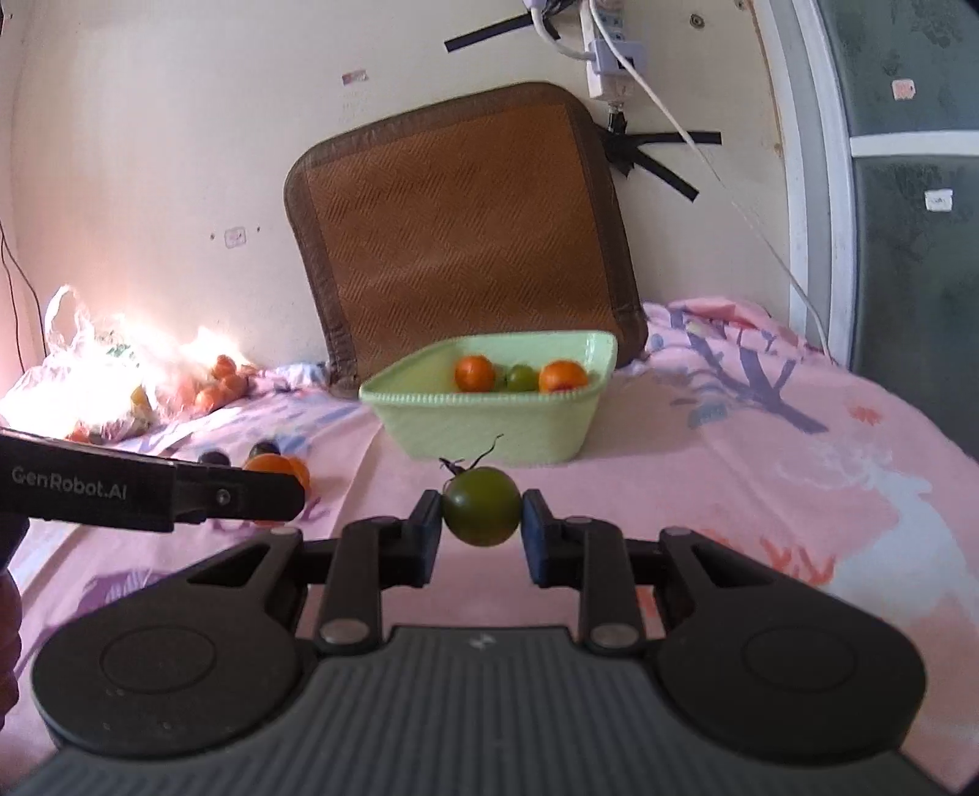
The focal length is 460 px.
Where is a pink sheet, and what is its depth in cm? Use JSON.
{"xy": [735, 435], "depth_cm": 27.9}
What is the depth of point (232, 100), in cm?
45.3
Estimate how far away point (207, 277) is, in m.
0.542
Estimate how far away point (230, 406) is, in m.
0.510
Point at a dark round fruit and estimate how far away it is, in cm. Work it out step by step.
Location: (481, 501)
Endpoints: (482, 467), (482, 546)
Span in the image = 546 − 467 = 79 px
Physical span ≈ 2.4 cm
Distance = focal length × physical span / span in the image = 460 × 2.4 / 79 = 14.0 cm
